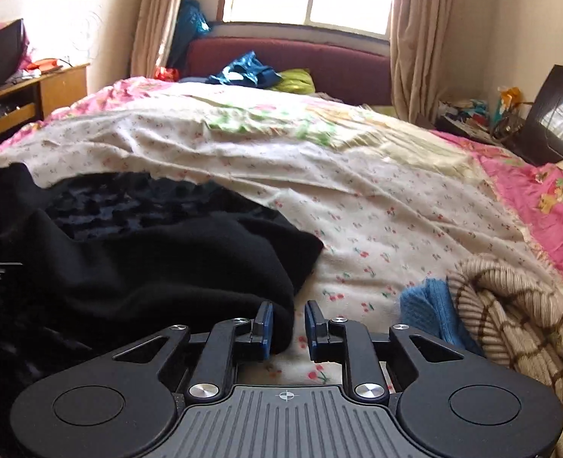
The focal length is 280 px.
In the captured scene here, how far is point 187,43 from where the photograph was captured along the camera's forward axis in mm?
1852

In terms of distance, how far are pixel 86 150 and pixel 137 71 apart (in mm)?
2047

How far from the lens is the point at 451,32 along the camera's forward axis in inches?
53.34

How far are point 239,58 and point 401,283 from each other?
200.5cm

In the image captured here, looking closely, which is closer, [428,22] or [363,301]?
[363,301]

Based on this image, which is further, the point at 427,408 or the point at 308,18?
the point at 308,18

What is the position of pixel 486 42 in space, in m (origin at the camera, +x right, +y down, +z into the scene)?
(1.494, -1.405, 1.328)

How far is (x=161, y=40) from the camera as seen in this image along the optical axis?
1.725m

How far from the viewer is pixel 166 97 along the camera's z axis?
83.1 cm

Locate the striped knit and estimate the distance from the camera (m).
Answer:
(523, 327), 0.126 m

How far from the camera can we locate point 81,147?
1.344 feet

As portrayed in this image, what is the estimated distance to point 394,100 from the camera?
64.54 inches

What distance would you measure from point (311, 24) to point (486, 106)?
142.3 cm

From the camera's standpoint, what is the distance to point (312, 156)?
48.1 cm

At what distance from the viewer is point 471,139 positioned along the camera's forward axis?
106.5 centimetres

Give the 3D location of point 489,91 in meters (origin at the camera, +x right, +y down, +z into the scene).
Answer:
(1.428, -0.975, 1.395)

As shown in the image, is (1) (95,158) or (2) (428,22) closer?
(1) (95,158)

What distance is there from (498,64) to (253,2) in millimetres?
1930
